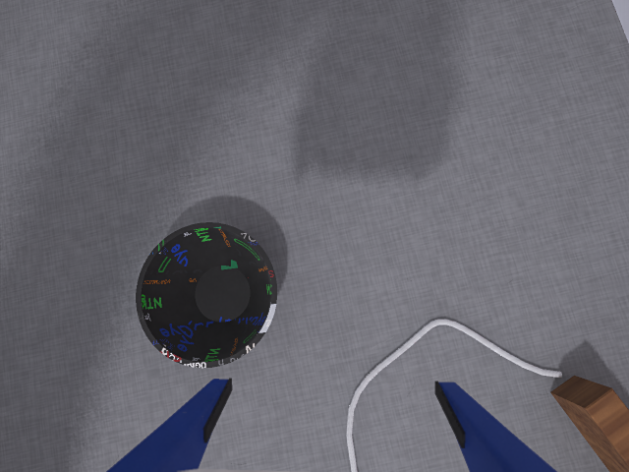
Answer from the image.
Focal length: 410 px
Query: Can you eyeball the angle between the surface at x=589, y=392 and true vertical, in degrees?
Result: Approximately 0 deg
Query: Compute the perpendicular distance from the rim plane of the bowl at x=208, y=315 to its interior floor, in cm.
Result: Approximately 4.0 cm
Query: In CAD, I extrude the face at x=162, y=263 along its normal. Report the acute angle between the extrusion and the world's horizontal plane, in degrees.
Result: Approximately 23 deg
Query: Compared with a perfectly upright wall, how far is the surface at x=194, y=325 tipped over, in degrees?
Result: Approximately 39 deg
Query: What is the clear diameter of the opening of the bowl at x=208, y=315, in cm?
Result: Approximately 9.0 cm
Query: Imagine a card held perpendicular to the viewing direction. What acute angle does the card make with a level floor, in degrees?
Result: Approximately 9 deg
